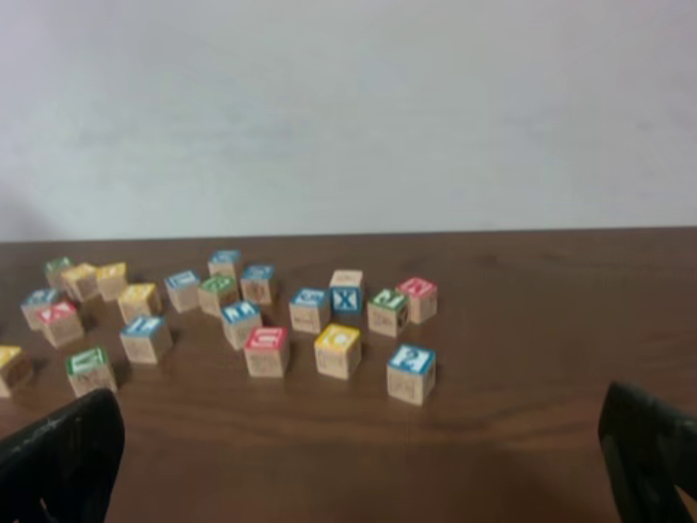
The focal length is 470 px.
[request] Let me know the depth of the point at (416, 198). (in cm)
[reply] about 61.4 centimeters
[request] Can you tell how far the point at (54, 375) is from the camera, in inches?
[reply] about 16.6 inches
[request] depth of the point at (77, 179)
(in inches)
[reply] about 25.4 inches
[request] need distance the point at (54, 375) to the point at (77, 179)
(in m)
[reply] about 0.328 meters
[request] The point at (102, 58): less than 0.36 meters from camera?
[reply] no
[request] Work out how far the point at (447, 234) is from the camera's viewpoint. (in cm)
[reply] about 61.9 centimeters
